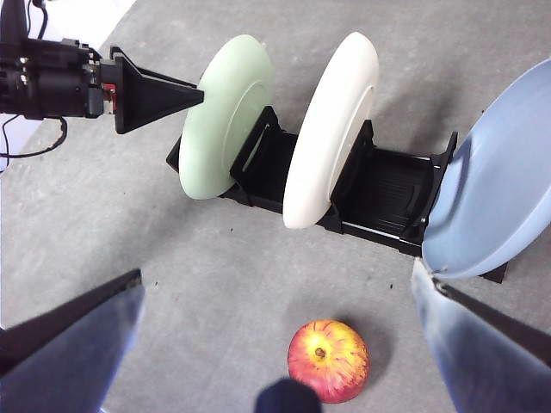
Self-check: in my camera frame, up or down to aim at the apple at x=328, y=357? Down
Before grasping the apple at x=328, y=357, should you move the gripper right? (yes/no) Yes
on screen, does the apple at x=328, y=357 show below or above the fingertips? Below
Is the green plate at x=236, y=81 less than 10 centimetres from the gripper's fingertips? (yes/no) No
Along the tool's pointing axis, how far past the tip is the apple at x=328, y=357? Approximately 15.4 centimetres
